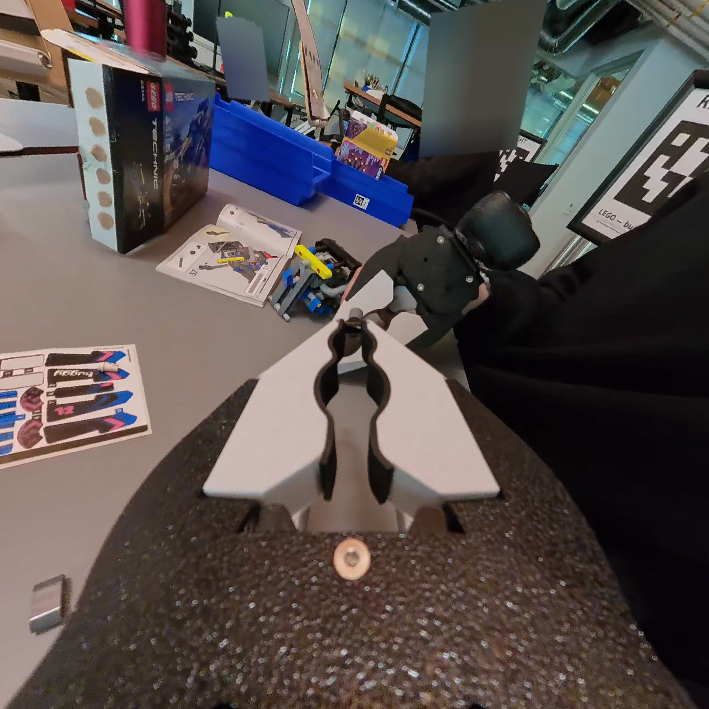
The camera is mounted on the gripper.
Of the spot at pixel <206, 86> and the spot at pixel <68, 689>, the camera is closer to the spot at pixel <68, 689>.
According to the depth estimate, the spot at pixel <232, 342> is 9.9 inches from the camera.
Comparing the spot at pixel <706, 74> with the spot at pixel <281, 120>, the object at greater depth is the spot at pixel <281, 120>.
